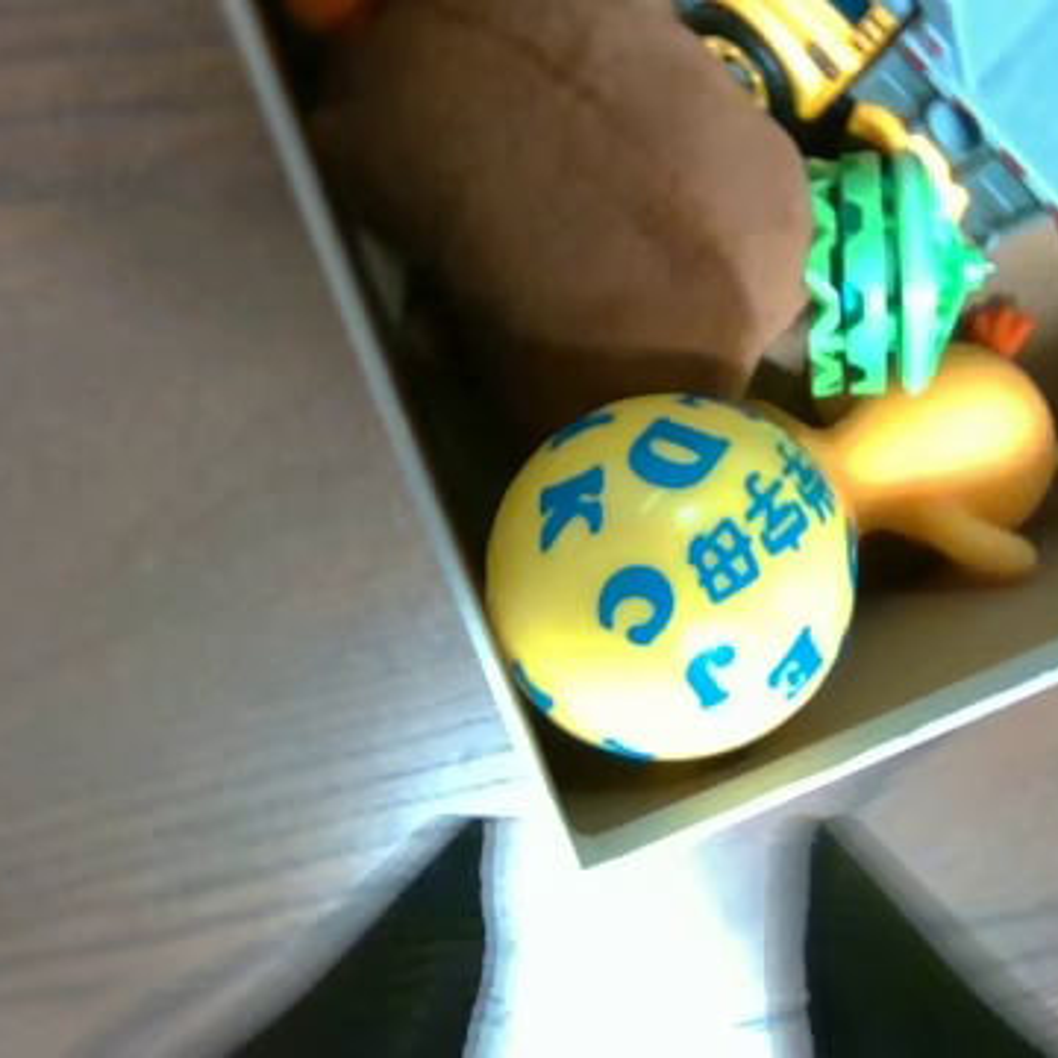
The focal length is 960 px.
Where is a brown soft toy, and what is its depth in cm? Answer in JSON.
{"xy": [548, 145], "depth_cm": 16.1}
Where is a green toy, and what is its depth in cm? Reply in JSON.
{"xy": [894, 263], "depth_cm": 19.5}
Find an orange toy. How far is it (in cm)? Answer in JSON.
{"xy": [938, 456], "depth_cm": 21.4}
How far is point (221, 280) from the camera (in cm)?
23.2
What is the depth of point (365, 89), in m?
0.17
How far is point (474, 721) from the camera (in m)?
0.25
